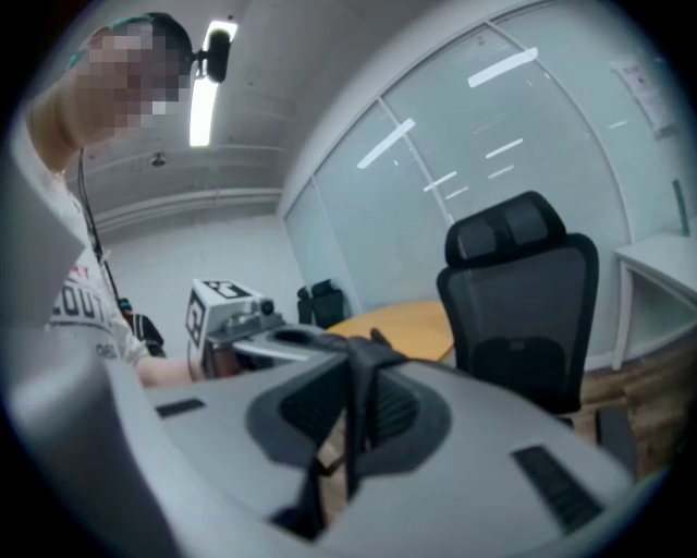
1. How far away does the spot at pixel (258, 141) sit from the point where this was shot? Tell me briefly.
I'd say 197 centimeters.
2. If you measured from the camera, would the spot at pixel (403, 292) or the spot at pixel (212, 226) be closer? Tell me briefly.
That would be the spot at pixel (403, 292).
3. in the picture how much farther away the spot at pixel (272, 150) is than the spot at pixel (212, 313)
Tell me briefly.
Estimated 215 centimeters.
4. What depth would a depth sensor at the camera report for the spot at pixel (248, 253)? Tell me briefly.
It's 227 centimeters away.
